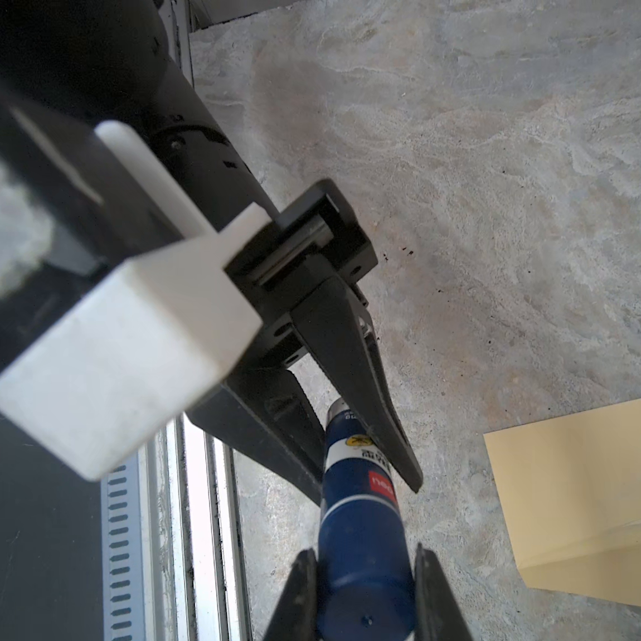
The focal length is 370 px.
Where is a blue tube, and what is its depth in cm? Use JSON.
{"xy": [365, 621], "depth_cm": 8.4}
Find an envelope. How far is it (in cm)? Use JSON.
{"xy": [640, 507], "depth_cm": 32.7}
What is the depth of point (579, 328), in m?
0.36
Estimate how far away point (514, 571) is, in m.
0.33
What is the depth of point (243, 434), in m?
0.13
